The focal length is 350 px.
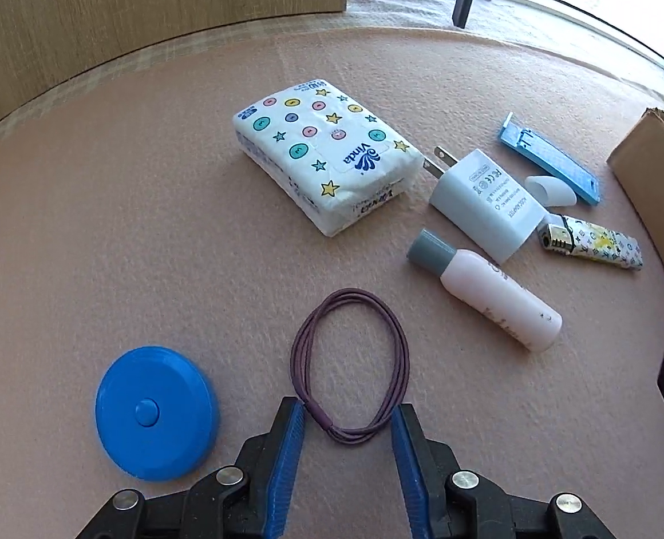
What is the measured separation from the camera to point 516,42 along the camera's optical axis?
0.273 metres

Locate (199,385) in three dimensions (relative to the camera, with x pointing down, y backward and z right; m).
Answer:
(0.039, -0.111, -0.046)

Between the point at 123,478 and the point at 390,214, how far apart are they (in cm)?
16.3

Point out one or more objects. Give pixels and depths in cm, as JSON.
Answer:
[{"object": "pink felt table", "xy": [89, 272], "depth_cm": 14.1}]

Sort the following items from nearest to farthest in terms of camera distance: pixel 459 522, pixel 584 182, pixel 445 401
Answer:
pixel 459 522 < pixel 445 401 < pixel 584 182

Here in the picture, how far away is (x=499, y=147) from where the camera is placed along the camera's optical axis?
0.190m

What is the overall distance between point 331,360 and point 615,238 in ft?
0.580

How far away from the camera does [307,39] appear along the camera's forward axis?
0.757 ft

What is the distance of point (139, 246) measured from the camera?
0.147 m

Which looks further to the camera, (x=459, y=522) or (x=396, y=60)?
(x=396, y=60)

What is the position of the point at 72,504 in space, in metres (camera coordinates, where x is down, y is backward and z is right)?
(0.093, -0.094, -0.114)

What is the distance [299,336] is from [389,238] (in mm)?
59

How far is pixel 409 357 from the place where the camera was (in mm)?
132

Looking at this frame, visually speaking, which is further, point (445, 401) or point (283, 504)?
point (445, 401)

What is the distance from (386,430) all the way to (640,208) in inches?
9.27

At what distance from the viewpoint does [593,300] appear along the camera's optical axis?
0.150 m

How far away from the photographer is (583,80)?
0.876 ft

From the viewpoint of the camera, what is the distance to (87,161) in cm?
17.2
